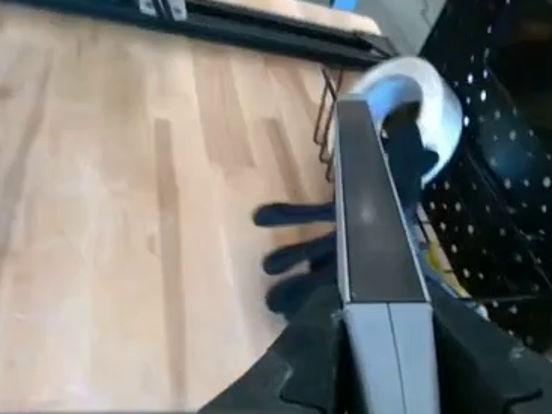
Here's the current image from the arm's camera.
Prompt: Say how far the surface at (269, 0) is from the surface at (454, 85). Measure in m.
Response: 0.383 m

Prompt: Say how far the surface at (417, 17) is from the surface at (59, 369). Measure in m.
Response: 2.905 m

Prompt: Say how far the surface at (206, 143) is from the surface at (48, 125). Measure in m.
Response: 0.128 m

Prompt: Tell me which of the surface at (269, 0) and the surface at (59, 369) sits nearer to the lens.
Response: The surface at (59, 369)

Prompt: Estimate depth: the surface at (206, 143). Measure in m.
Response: 0.460 m

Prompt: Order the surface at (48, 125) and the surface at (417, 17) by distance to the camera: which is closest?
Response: The surface at (48, 125)

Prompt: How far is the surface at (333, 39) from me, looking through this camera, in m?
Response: 0.660 m

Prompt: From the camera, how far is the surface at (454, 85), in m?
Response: 0.415 m

